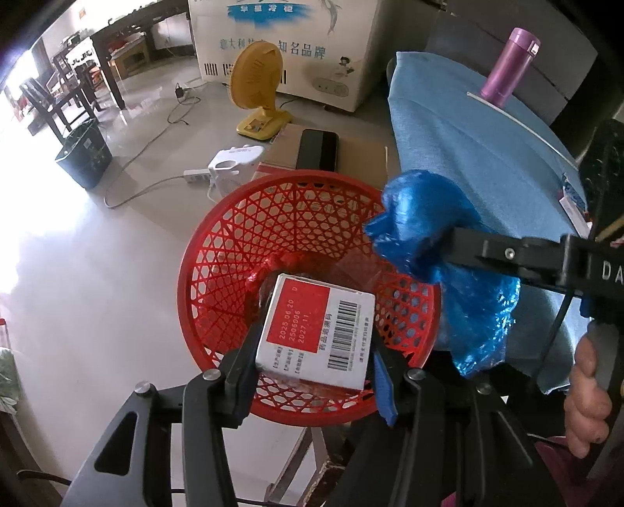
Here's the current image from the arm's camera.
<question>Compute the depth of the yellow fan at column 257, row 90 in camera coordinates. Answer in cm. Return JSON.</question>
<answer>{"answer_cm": 77.6}</answer>
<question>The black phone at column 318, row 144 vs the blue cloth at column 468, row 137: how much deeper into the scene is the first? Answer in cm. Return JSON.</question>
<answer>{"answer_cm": 18.7}</answer>
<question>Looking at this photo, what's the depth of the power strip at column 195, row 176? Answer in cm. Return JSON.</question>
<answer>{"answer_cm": 83.8}</answer>
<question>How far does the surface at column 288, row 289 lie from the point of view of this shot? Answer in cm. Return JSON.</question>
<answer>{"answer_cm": 10.4}</answer>
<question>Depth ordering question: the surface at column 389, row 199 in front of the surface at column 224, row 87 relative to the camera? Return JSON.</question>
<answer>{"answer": true}</answer>
